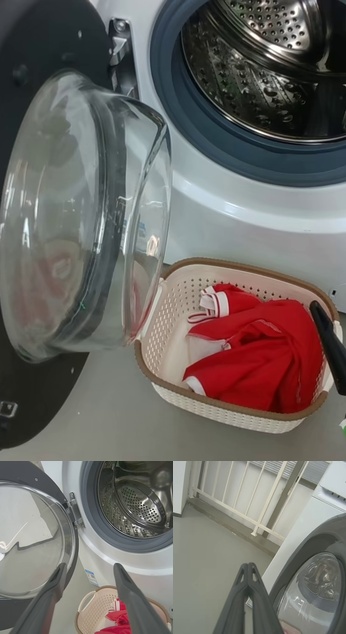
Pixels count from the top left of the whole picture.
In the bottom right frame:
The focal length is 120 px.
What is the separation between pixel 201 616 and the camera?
561 mm

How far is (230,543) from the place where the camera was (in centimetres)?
115.4

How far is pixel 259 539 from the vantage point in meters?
1.290

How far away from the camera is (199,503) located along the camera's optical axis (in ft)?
4.485

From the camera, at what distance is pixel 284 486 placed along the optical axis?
114.9cm

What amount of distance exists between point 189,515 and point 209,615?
1.088 meters

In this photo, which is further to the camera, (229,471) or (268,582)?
(229,471)

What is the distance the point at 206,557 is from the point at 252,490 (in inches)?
31.56

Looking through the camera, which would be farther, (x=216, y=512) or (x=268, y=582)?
(x=216, y=512)

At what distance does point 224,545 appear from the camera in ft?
3.590

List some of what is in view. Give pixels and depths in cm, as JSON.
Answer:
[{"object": "white railing", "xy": [237, 496], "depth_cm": 121.0}]

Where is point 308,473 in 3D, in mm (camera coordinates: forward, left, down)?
(1064, -439, -667)

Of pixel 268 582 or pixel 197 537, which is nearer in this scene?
pixel 268 582

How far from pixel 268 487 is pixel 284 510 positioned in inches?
10.71

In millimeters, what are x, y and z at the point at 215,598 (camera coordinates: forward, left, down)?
(665, 252, 294)

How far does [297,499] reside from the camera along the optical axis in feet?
3.834

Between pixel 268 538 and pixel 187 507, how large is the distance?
1.040 metres

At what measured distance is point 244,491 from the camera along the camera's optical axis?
3.943 feet
